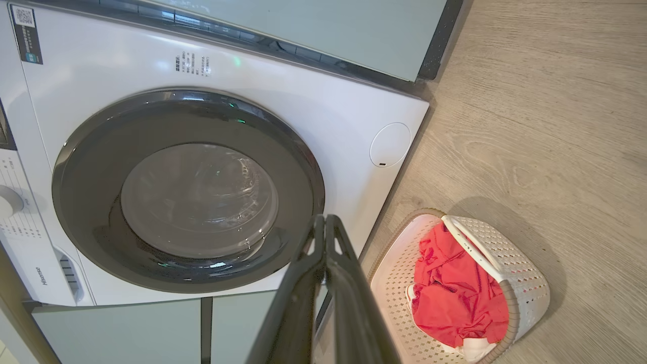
1. Which has the larger distance to the camera, the basket at (520,272) or pixel (478,277)?
Pixel (478,277)
2. How far off is pixel (97,223) from whoever took this picture?
44.8 cm
3. What's the depth of pixel (117,195) in this frame?
44.7 cm
4. how far away is pixel (457,160) from pixel (195,288)
66.2 cm
5. Estimate the camera's range to pixel (109,307).
59.2 cm
